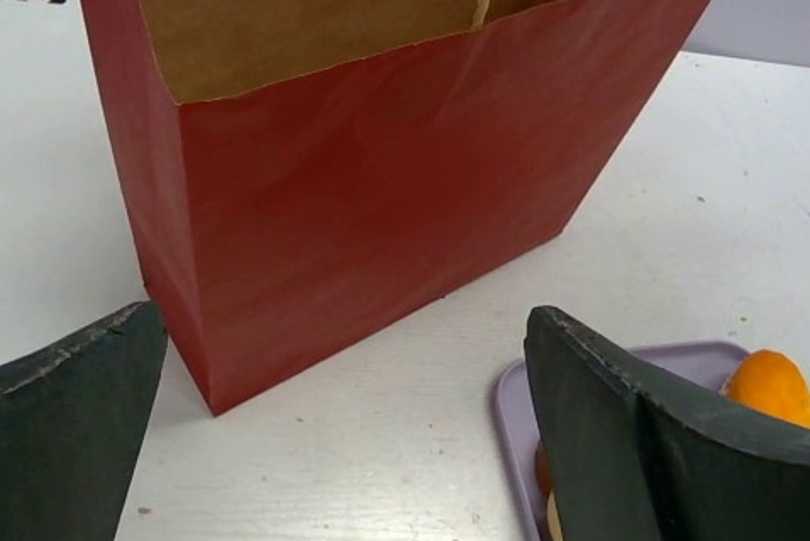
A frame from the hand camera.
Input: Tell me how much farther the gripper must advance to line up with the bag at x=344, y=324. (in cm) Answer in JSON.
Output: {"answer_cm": 14.9}
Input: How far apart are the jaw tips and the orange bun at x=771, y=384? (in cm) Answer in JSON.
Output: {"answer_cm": 41.0}
